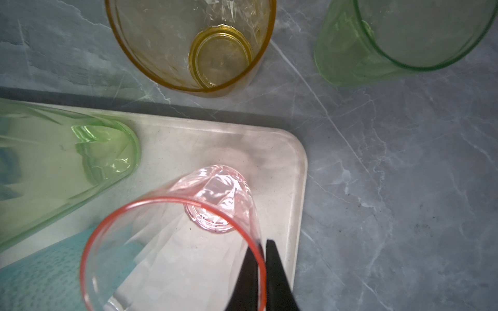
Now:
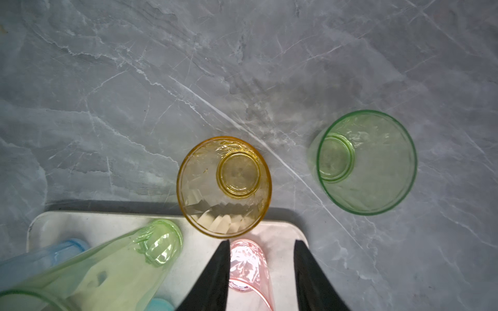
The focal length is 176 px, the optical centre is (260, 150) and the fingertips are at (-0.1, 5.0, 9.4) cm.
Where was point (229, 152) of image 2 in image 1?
[209, 27]
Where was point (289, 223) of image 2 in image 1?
[285, 131]
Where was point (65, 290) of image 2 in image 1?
out of view
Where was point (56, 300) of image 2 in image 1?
out of view
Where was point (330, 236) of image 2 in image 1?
[332, 156]
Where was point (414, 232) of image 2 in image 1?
[428, 156]
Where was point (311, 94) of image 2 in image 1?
out of view
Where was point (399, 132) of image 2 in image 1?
out of view
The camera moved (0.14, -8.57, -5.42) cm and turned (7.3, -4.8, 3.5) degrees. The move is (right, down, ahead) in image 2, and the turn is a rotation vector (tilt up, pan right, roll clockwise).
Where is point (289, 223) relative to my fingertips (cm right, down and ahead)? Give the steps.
In image 1: (285, 131)
Lens distortion: small, but non-square pixels can throw off triangulation
Depth ~ 22.7 cm
Right of the camera ~ 3.8 cm
Down from the camera ~ 8.9 cm
Offset = (right, down, depth) - fingertips = (3.8, 8.9, 22.7) - (-0.1, 5.0, 9.4) = (3.9, 3.9, 13.3) cm
Would the fingertips close on that exact spot? no
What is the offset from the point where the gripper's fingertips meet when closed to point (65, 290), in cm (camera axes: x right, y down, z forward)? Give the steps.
In image 1: out of view, so can't triangulate
Depth ~ 11.3 cm
Right of the camera ~ -12.6 cm
Down from the camera ~ 8.5 cm
Offset = (right, down, depth) - fingertips = (-12.6, 8.5, 11.3) - (-0.1, 5.0, 9.4) = (-12.5, 3.5, 1.9) cm
Would the fingertips close on that exact spot? no
